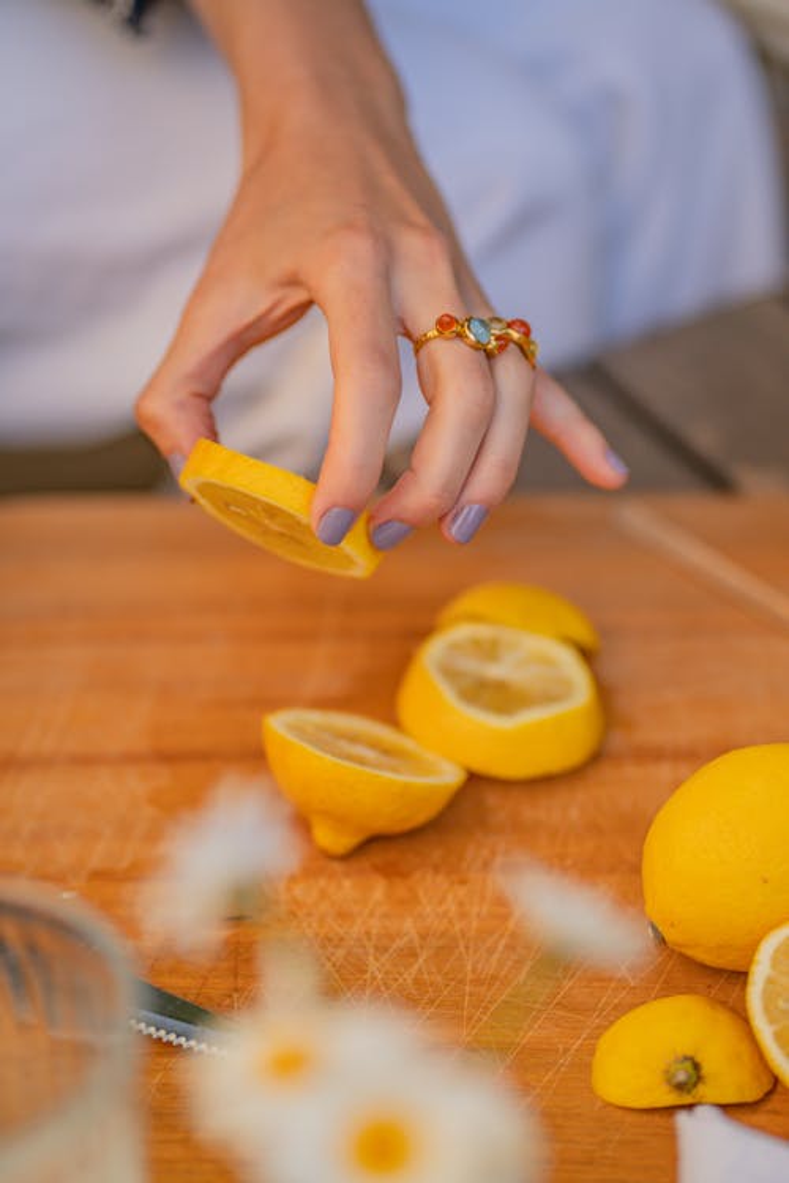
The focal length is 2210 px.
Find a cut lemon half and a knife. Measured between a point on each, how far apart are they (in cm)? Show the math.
Cut lemon half: at (502, 701), depth ≈ 68.0 cm
Knife: at (175, 1021), depth ≈ 56.5 cm
Gap across the image ≈ 11.7 cm
Depth gap = 68.0 − 56.5 = 11.5 cm
Total distance = √(gap across the image² + depth gap²) = √(11.7² + 11.5²) = 16.4 cm
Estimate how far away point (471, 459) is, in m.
0.623
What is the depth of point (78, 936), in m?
0.458
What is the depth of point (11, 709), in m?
0.706
